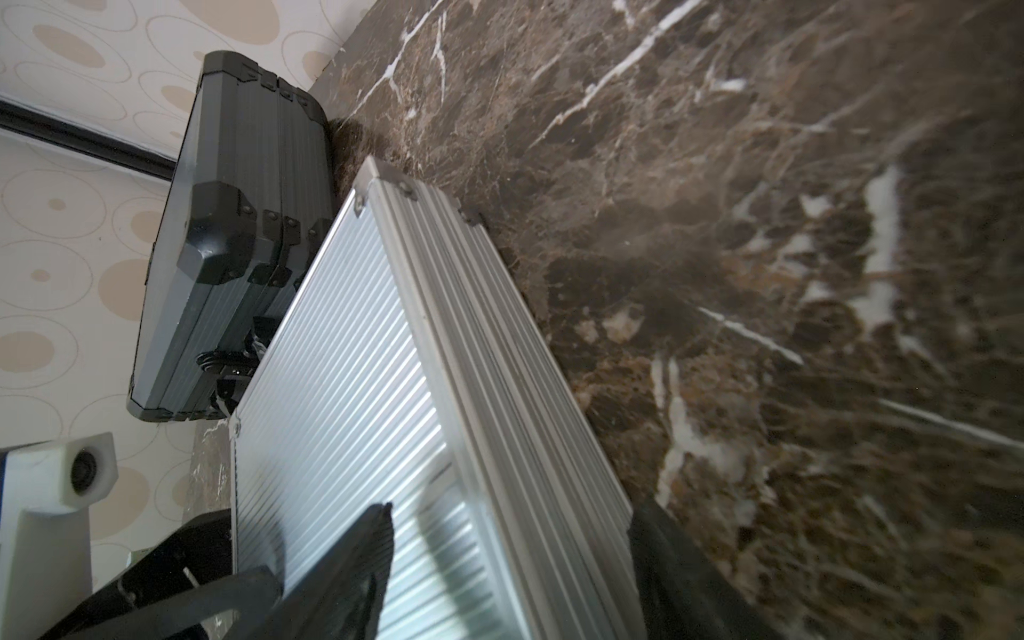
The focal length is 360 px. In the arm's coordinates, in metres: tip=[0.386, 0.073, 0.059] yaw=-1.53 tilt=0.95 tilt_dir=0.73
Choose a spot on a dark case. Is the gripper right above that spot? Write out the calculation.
Dark case: pixel (250, 207)
Spot straight below the gripper: (511, 522)
Gap right in the picture: about -0.228 m
Gap up in the picture: about 0.154 m
Picture right, in the arm's axes = (cos(yaw), sin(yaw)) = (cos(-1.53), sin(-1.53)) = (0.041, -0.999)
Picture up, in the arm's axes = (-sin(yaw), cos(yaw)) = (0.999, 0.041)
Move = gap right * picture right + gap up * picture up = -0.228 * (0.041, -0.999) + 0.154 * (0.999, 0.041) = (0.144, 0.234) m
Target = tip + move = (0.386, 0.073) + (0.144, 0.234) = (0.530, 0.307) m
Distance to move = sqrt(0.144^2 + 0.234^2) = 0.275 m
Lined up (within 0.02 m)? 0.275 >= 0.02, so no
